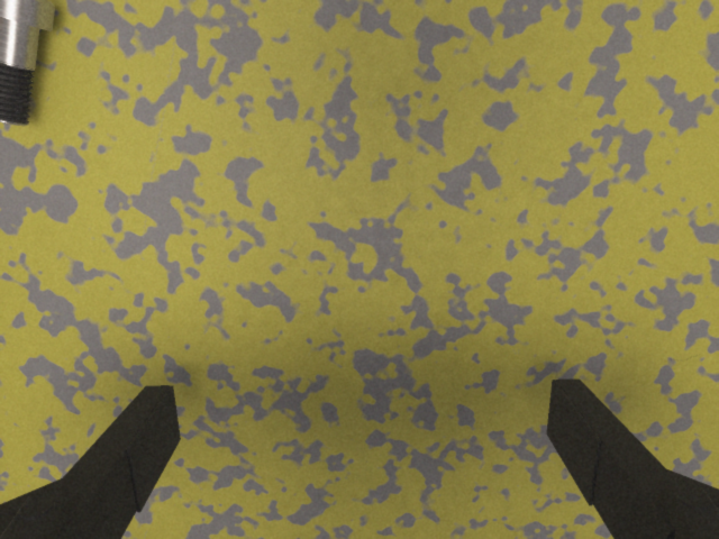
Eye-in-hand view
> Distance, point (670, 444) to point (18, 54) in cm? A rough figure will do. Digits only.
19
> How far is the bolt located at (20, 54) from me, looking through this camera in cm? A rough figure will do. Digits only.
11
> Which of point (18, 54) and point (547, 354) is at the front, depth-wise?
point (18, 54)
